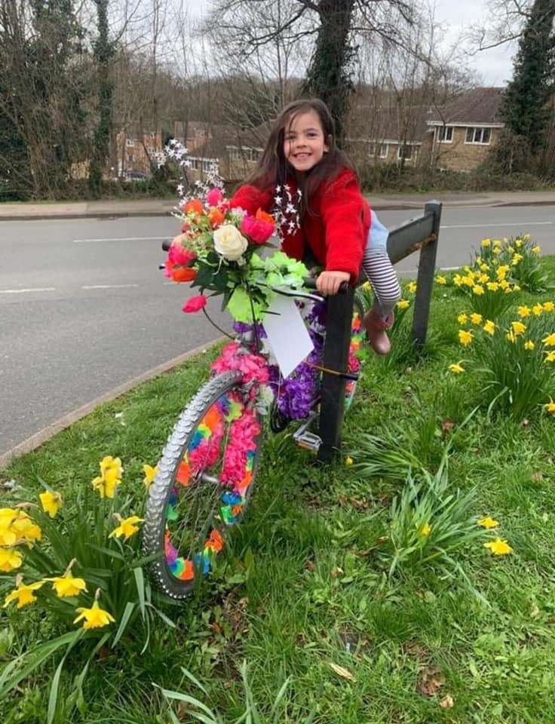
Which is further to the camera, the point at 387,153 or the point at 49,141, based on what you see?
the point at 387,153

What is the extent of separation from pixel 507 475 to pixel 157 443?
1.81 meters

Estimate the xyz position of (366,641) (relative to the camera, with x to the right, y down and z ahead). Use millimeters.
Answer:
(295, 929, 1906)

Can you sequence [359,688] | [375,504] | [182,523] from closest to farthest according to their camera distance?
[359,688]
[182,523]
[375,504]

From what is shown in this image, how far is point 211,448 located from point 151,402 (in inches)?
66.5

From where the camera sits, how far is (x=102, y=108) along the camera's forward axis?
54.0ft

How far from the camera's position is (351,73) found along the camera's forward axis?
1822cm

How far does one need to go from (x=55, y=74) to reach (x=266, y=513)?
55.1 feet

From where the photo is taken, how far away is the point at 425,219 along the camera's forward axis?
12.5 feet

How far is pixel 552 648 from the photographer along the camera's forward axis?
185 centimetres

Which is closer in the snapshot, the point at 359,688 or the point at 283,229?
the point at 359,688

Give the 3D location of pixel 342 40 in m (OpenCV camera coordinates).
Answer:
(1.99, -9.82, 17.50)

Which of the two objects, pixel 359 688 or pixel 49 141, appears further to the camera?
pixel 49 141

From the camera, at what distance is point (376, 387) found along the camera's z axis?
12.0 feet

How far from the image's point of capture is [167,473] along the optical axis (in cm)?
179

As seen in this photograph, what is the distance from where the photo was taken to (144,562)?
1.76 m

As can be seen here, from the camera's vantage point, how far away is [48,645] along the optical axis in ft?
5.35

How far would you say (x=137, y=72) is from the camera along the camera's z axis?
1675cm

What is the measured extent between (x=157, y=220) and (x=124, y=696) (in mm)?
13270

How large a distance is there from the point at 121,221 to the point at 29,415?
1079 centimetres

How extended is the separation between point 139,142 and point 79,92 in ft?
7.18

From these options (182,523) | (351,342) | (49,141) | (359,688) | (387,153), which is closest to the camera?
(359,688)

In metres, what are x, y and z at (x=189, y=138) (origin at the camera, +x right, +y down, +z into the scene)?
(-2.81, -7.16, 18.36)
